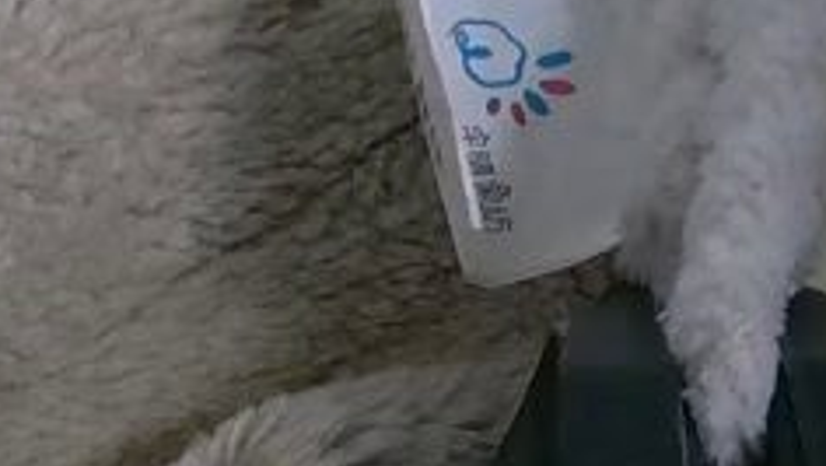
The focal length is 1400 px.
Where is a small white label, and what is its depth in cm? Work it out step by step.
Pixel: (526, 159)
Opposite edges: (419, 89), (593, 48)
Apparent size = sqrt((593 - 419)**2 + (89 - 48)**2) = 179 px
True size ~ 1.4 cm
Distance = focal length * true size / apparent size = 1400 * 1.4 / 179 = 10.9 cm
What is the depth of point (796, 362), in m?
0.075
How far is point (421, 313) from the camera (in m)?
0.111
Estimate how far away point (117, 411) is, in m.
0.105
